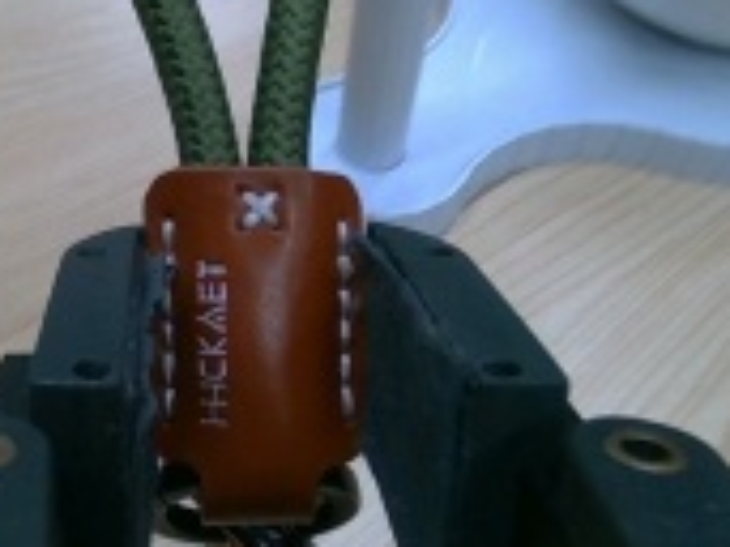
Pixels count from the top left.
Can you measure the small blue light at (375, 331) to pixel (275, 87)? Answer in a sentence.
There isn't a small blue light in this view.
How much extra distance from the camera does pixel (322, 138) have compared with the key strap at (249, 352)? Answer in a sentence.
I'd say 18.6 centimetres.
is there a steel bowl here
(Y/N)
N
